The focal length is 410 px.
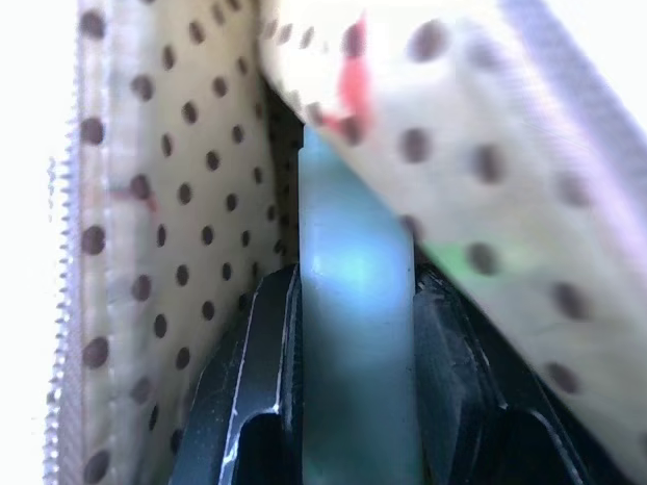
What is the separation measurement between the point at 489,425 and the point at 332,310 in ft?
0.118

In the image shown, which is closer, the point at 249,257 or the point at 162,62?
the point at 162,62

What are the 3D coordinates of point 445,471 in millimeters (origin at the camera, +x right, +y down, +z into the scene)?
(19, 36, 64)

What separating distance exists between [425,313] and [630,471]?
35 millimetres

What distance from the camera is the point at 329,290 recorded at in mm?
84

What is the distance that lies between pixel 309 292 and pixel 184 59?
0.161ft

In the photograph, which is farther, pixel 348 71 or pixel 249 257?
pixel 249 257

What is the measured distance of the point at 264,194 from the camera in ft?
0.326

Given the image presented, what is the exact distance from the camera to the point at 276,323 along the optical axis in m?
0.072

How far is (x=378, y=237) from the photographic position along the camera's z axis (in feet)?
0.274

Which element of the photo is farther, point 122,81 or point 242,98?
point 242,98

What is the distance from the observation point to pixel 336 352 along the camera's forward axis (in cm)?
8.4

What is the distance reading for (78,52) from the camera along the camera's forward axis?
56mm

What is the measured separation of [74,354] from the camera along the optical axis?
0.186ft

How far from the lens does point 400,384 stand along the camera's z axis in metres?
0.082

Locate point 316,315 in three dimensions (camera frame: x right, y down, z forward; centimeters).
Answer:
(-0.1, 1.5, 8.5)

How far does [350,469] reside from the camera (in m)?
0.083

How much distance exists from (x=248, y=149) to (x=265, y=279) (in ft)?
0.095

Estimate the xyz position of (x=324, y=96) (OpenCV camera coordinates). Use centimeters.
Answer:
(0.0, -2.6, 7.2)

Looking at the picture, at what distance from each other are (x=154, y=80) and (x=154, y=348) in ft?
0.139

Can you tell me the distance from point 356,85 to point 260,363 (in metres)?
0.045
